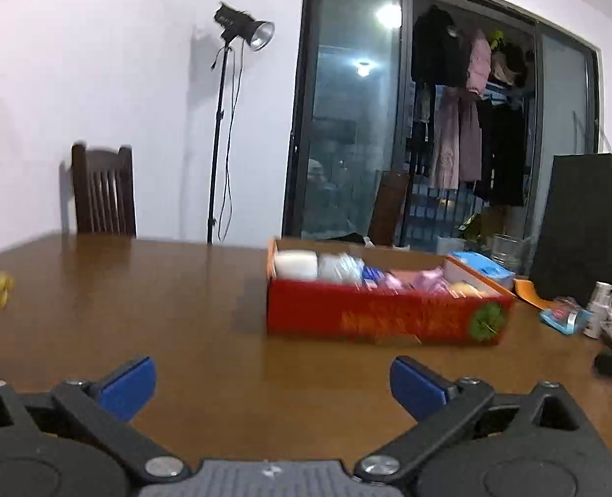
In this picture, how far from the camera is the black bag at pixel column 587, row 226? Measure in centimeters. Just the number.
57.0

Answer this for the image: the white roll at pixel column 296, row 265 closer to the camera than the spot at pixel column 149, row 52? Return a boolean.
true

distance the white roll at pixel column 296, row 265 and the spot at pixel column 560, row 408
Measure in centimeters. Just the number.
42.3

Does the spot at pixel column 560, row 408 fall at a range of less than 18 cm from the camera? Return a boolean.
true

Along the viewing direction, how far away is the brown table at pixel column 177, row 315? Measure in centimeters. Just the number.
43.2

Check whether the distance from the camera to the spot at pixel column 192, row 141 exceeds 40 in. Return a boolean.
true

